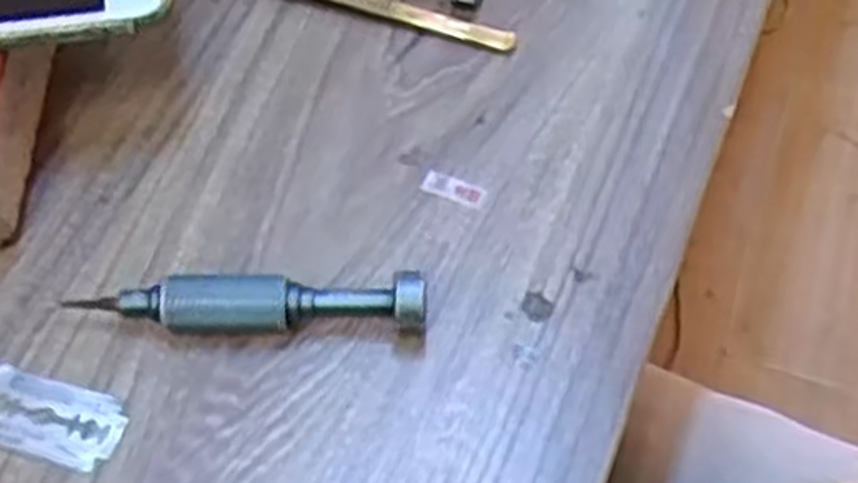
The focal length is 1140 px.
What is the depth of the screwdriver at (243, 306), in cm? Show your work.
Edge pixels: (61, 302), (427, 302)
Real span parallel to the image plane ≈ 10.2 cm
Span in pixels = 427 - 61 = 366 px
Depth = focal length · real span / span in pixels = 1140 · 10.2 / 366 = 31.8 cm
